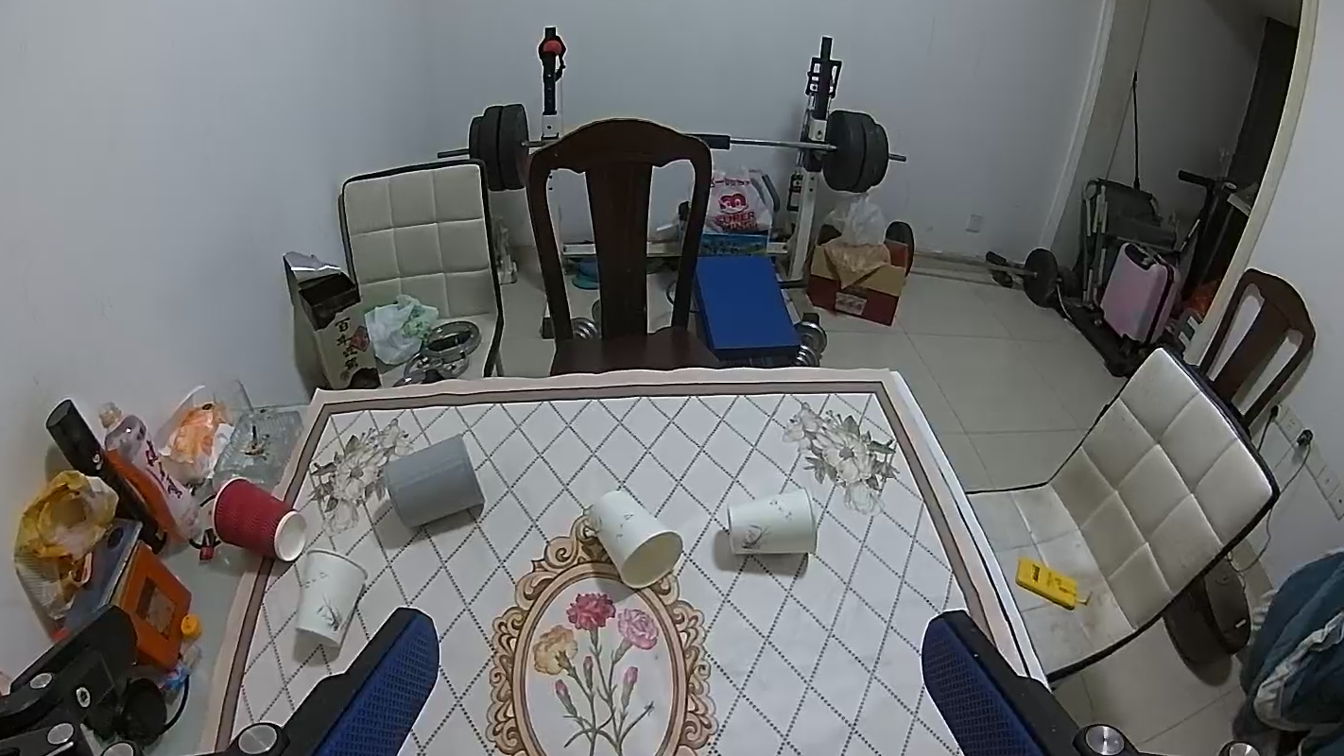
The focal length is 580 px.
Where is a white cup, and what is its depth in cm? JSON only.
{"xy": [644, 549], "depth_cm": 55.7}
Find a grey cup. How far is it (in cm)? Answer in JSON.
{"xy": [434, 481], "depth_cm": 59.0}
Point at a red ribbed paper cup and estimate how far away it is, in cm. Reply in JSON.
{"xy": [255, 520], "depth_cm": 53.8}
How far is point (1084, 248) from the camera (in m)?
2.386
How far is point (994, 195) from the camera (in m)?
2.408
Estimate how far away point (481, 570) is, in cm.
59.4
